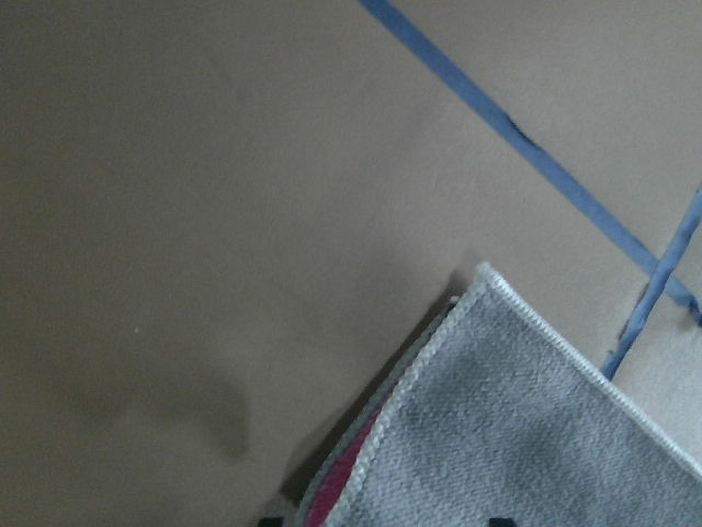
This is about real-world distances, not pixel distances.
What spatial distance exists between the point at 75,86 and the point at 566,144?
7.87 inches

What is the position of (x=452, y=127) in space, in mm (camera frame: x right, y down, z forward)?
(42, -58, 214)

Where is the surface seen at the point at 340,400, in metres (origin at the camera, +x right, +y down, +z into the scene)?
(-0.004, 0.051, 0.196)

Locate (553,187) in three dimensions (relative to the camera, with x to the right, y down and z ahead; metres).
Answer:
(0.091, -0.036, 0.230)

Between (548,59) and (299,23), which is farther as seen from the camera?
(548,59)

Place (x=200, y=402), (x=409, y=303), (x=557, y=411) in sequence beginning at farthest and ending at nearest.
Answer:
(x=557, y=411) → (x=409, y=303) → (x=200, y=402)

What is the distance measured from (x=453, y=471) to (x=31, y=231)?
0.180 metres

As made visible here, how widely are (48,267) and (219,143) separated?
0.070 meters

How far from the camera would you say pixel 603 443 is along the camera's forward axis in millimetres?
234

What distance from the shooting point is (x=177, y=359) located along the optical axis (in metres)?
0.177

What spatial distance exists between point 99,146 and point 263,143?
0.181 feet

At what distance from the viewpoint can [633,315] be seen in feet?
0.798

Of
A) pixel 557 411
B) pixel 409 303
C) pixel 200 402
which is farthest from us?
pixel 557 411

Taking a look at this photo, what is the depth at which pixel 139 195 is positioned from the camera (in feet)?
0.570

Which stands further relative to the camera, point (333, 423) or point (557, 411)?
point (557, 411)

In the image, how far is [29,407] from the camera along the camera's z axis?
16.2 cm

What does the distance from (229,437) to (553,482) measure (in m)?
0.143

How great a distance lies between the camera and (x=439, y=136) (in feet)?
0.693

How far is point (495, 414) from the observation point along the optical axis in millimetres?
214

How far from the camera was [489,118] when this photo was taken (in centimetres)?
22.0

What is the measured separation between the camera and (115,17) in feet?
0.564

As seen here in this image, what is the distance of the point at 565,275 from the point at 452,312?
0.061 meters

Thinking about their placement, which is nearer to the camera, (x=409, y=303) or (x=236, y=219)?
(x=236, y=219)
